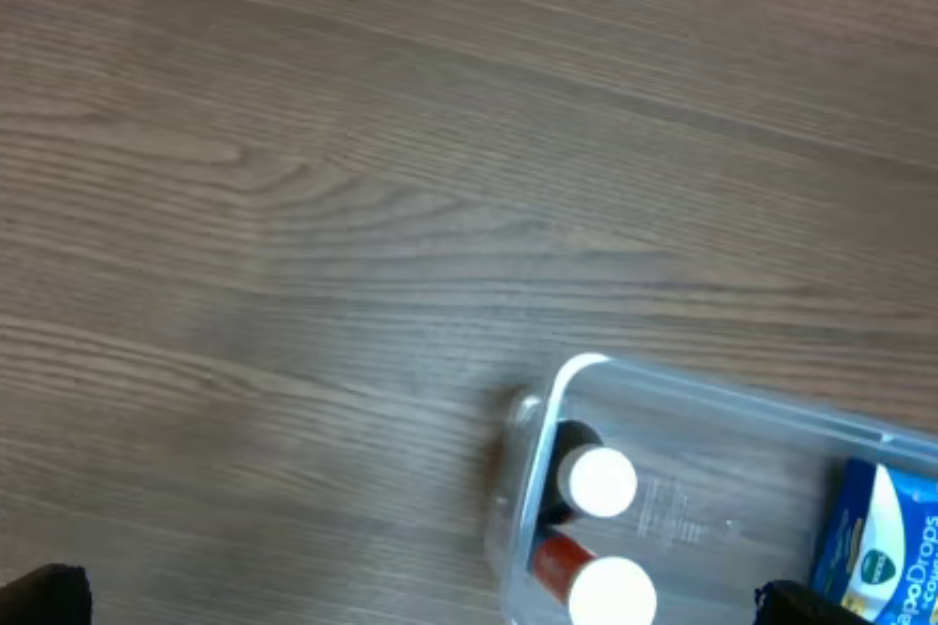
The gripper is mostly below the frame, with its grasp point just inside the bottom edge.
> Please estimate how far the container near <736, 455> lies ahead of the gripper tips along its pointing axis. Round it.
Only counting the approach direction, the container near <736, 455> is forward of the fingertip plane by 28 cm.
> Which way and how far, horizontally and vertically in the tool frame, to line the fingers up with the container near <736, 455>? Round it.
The alignment correction needed for the container near <736, 455> in gripper coordinates is 19 cm right and 17 cm down.
